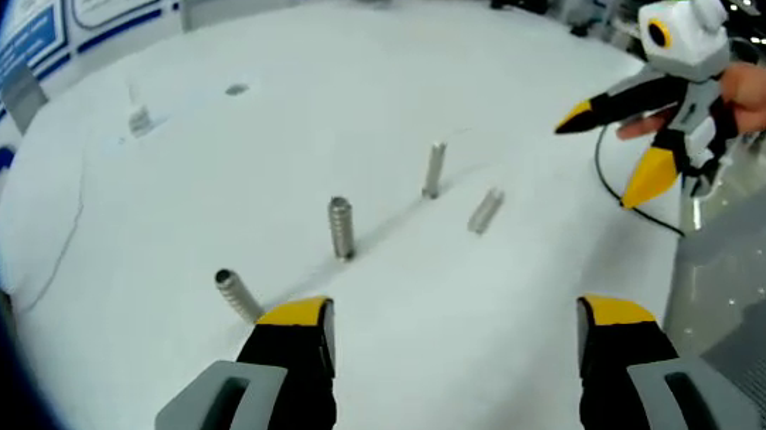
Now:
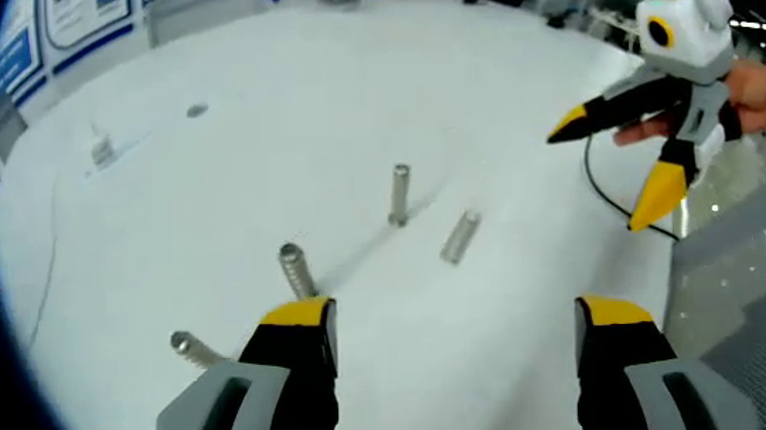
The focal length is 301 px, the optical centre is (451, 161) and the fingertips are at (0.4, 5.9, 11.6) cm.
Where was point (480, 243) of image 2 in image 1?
[502, 220]
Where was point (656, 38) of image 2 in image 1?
[655, 40]
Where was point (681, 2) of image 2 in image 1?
[679, 6]
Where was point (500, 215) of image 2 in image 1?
[520, 197]
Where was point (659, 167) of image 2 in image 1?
[650, 152]
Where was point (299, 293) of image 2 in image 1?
[338, 249]
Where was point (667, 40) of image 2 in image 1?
[665, 41]
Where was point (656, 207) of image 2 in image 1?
[646, 187]
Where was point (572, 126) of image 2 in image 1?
[578, 119]
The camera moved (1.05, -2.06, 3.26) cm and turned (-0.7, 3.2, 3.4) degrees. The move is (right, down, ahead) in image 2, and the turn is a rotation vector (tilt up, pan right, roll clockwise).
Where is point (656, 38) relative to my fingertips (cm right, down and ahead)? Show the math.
In image 1: (655, 40)
Lens distortion: too large to triangulate
Estimated depth: about 17.7 cm
Right of the camera: about 15.7 cm
Down from the camera: about -9.4 cm
Offset = (right, down, depth) - fingertips = (15.7, -9.4, 17.7) - (0.4, 5.9, 11.6) = (15.3, -15.3, 6.1) cm
Between the fingers? no
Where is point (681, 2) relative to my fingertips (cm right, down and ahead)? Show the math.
In image 1: (679, 6)
Lens distortion: too large to triangulate
Estimated depth: about 14.4 cm
Right of the camera: about 16.4 cm
Down from the camera: about -11.3 cm
Offset = (right, down, depth) - fingertips = (16.4, -11.3, 14.4) - (0.4, 5.9, 11.6) = (16.0, -17.2, 2.8) cm
Between the fingers? no
